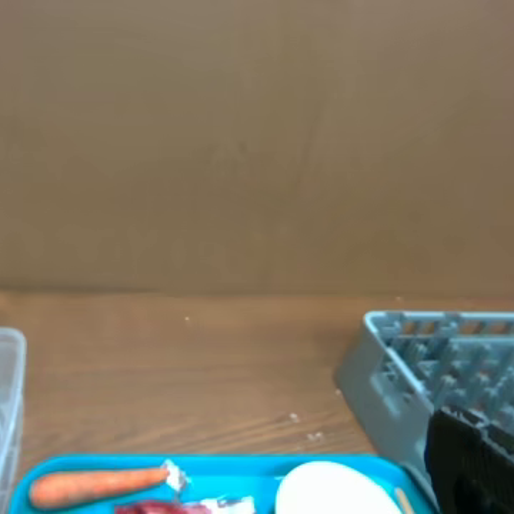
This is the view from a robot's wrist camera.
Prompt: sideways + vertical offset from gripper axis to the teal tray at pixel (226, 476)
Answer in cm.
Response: right 2.0 cm; down 34.3 cm

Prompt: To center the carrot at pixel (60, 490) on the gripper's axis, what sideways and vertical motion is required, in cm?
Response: left 13.0 cm; down 29.4 cm

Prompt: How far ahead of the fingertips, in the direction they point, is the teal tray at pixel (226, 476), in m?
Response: 0.261 m

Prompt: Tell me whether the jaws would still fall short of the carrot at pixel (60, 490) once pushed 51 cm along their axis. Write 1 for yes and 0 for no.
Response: 0

